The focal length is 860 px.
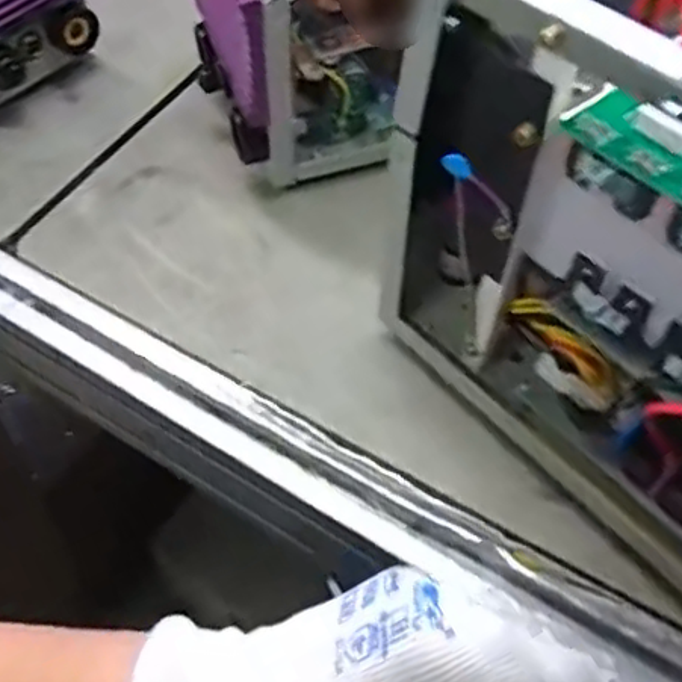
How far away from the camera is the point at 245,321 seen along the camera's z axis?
0.523m

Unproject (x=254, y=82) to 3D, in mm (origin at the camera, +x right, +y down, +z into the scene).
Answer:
(-52, -155, 503)

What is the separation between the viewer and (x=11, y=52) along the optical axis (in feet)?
1.912

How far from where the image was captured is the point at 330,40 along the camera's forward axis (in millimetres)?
506

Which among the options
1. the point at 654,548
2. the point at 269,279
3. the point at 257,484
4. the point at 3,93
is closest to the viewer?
the point at 654,548

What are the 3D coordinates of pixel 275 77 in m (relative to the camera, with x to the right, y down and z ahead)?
(-0.039, -0.158, 0.503)

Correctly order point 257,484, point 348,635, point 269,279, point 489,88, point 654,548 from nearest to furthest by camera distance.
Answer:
point 348,635, point 489,88, point 654,548, point 257,484, point 269,279

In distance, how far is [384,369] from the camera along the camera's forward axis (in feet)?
1.655

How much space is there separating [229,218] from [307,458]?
182 millimetres

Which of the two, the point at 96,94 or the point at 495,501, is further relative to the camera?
the point at 96,94

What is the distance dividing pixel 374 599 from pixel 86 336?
0.316 m

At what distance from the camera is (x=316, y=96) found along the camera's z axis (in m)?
0.585

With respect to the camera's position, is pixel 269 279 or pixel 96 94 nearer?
pixel 269 279

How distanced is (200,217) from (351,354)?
0.490 feet

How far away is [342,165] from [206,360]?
16.5 cm

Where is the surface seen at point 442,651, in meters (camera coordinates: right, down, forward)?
(0.025, 0.081, 0.236)

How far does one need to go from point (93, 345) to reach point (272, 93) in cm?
18.9

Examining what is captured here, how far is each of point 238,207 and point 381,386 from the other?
6.49 inches

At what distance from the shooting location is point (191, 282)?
1.757 ft

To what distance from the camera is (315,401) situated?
1.640 feet

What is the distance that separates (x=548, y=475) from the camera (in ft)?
1.508

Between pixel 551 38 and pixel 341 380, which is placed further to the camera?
pixel 341 380

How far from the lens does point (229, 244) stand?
55.7 cm
